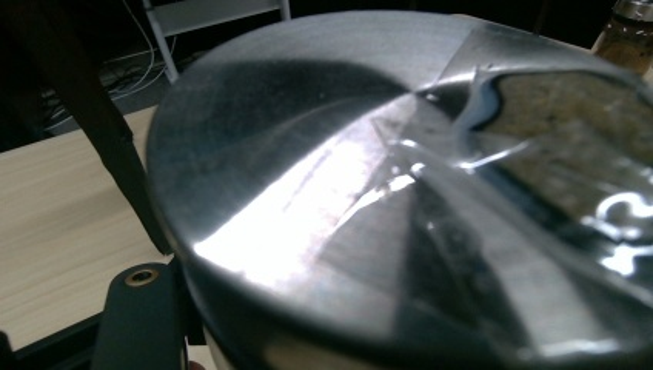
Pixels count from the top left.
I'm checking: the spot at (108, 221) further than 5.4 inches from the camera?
Yes
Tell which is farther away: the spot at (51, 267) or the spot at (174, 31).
I'd go with the spot at (174, 31).
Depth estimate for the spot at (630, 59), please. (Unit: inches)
Somewhere near 16.2 inches.
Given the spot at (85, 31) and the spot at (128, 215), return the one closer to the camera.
The spot at (128, 215) is closer to the camera.
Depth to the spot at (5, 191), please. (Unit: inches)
Around 14.1 inches.
